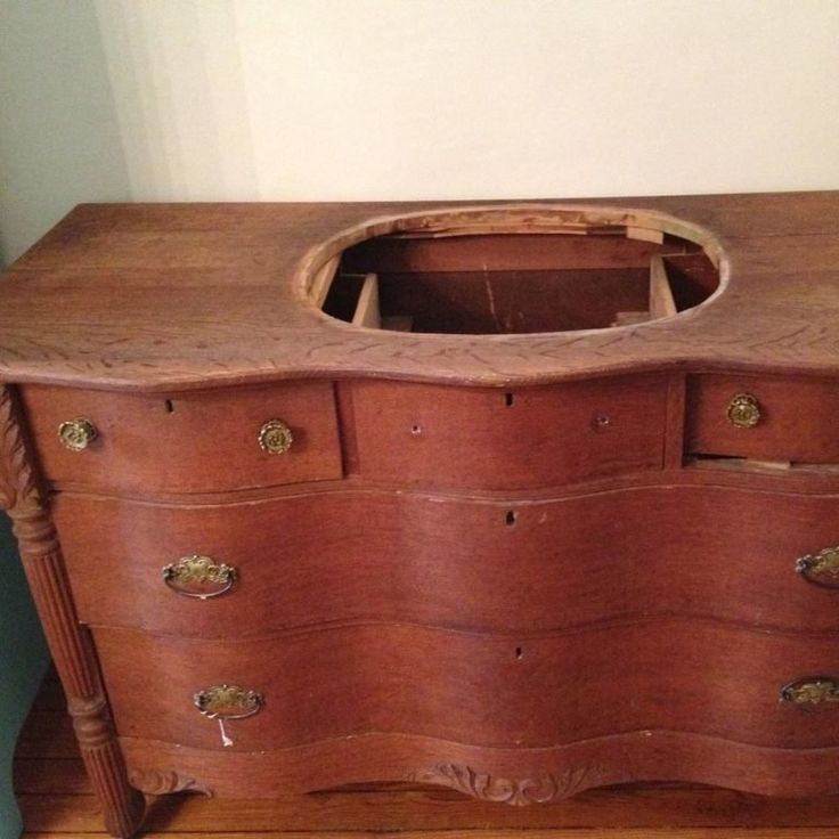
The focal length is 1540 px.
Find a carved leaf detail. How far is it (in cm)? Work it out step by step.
Pixel: (511, 787)
Edge pixels: (415, 780), (593, 784)
Size in the image = sqrt((593 - 415)^2 + (784 - 780)^2) = 178 px
True size: about 22.4 cm
Depth = focal length * true size / size in the image = 1540 * 22.4 / 178 = 193.8 cm
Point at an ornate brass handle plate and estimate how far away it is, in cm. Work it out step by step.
Pixel: (200, 577)
Edge pixels: (163, 575), (236, 578)
Size in the image = sqrt((236 - 163)^2 + (578 - 575)^2) = 73 px
True size: about 8.5 cm
Depth = focal length * true size / size in the image = 1540 * 8.5 / 73 = 179.3 cm
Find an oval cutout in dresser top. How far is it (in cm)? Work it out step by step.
Pixel: (514, 271)
Edge pixels: (302, 278), (716, 265)
Size in the image = sqrt((716 - 302)^2 + (278 - 265)^2) = 414 px
True size: about 54.4 cm
Depth = focal length * true size / size in the image = 1540 * 54.4 / 414 = 202.4 cm
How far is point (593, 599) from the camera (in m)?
1.80
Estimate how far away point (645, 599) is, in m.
1.82
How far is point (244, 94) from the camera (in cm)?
203.6
